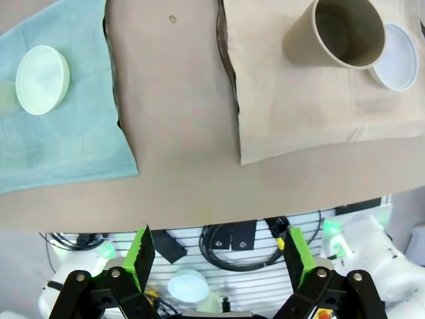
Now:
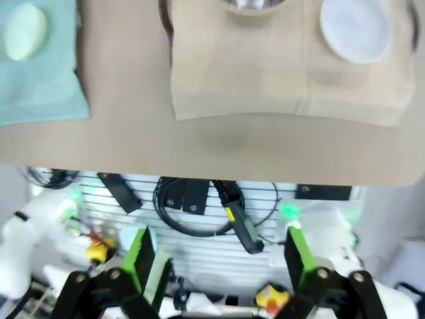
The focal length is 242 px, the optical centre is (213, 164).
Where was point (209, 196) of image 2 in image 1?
[258, 230]
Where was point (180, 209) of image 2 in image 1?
[229, 248]
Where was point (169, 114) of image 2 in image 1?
[232, 160]
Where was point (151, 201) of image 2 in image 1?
[196, 245]
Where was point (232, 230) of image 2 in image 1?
[282, 258]
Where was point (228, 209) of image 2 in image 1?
[279, 239]
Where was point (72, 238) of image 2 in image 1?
hidden
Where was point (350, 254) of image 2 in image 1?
[397, 253]
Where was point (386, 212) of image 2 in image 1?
[395, 206]
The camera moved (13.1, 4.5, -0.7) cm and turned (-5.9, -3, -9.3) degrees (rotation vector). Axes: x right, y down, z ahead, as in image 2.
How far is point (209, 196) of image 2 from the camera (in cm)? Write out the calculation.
Same point in image 1: (258, 230)
Lens distortion: small
With the camera's turn undone = (258, 230) rotated by (5.9, 3, 9.3) degrees = (261, 212)
Disparity in x = 261 - 209 = 52 px
Pixels from centre = 261 - 213 = 48 px
Depth = (focal length × move right - pixels from centre × move ahead) / disparity = (242 × 13.1 - 48 × (-0.7)) / 52 = (3170.2 - (-33.6)) / 52 = 3203.8 / 52 = 61.6 cm
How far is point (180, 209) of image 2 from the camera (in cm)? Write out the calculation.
Same point in image 1: (229, 248)
Lens distortion: small
With the camera's turn undone = (229, 248) rotated by (5.9, 3, 9.3) degrees = (230, 224)
Disparity in x = 230 - 180 = 50 px
Pixels from centre = 230 - 213 = 17 px
Depth = (focal length × move right - pixels from centre × move ahead) / disparity = (242 × 13.1 - 17 × (-0.7)) / 50 = (3170.2 - (-11.9)) / 50 = 3182.1 / 50 = 63.6 cm
